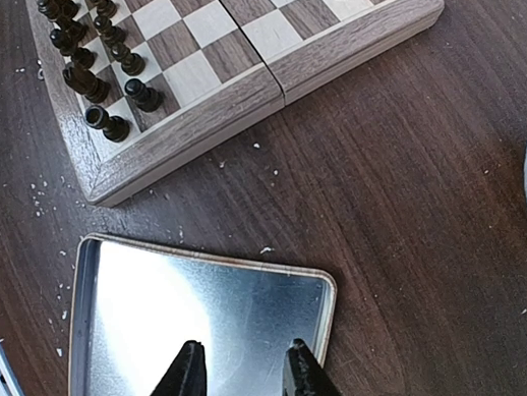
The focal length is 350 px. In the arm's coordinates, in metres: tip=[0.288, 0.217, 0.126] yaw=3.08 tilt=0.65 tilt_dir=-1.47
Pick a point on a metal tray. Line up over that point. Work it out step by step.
Metal tray: at (202, 325)
Spot straight below the gripper: (266, 300)
Offset right in the picture ~ -0.041 m
Offset up in the picture ~ -0.017 m
Picture right, in the arm's axes = (cos(yaw), sin(yaw)) = (cos(3.08), sin(3.08)) = (-0.998, 0.062)
Picture up, in the arm's axes = (-sin(yaw), cos(yaw)) = (-0.062, -0.998)
Move = offset right * picture right + offset up * picture up = -0.041 * (-0.998, 0.062) + (-0.017) * (-0.062, -0.998) = (0.042, 0.014) m
New position = tip + move = (0.288, 0.217) + (0.042, 0.014) = (0.330, 0.231) m
Length of the move = sqrt(0.042**2 + 0.014**2) = 0.044 m
Lined up already (within 0.02 m)? 0.044 >= 0.02, so no
